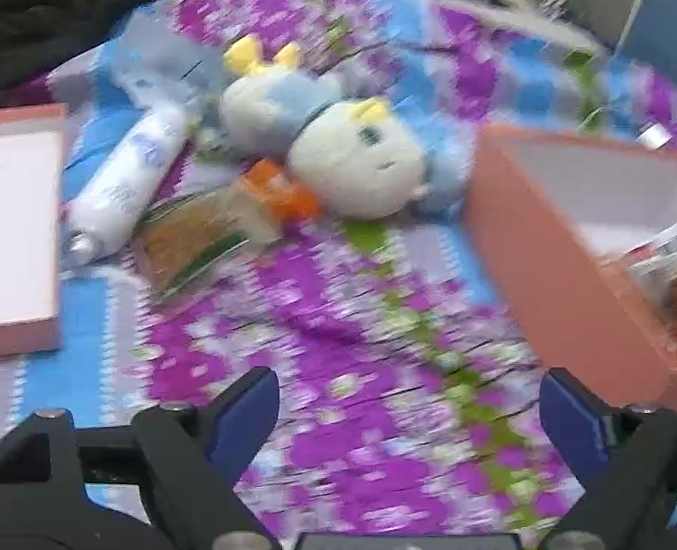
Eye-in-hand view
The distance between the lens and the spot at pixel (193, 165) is 60.0 cm.
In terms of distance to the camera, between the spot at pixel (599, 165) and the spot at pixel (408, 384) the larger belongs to the spot at pixel (599, 165).
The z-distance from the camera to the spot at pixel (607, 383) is 36.0 cm.
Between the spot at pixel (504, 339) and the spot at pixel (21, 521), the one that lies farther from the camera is the spot at pixel (504, 339).
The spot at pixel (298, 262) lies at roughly 50.9 cm from the camera.
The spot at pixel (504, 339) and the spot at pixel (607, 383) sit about 12.3 cm from each other.
